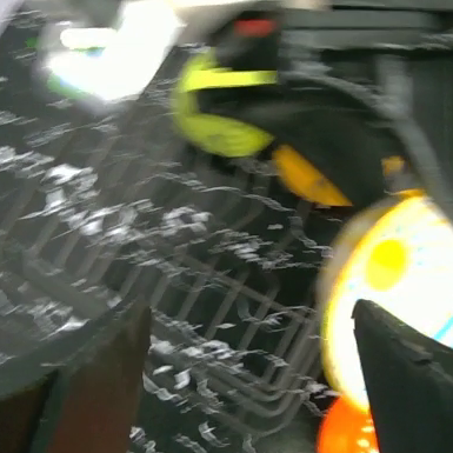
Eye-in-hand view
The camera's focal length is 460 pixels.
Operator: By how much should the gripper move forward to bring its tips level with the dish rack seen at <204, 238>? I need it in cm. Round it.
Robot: 21 cm.
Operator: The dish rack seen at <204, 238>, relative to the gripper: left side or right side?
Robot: Left.
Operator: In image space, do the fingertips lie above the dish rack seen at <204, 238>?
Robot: No.
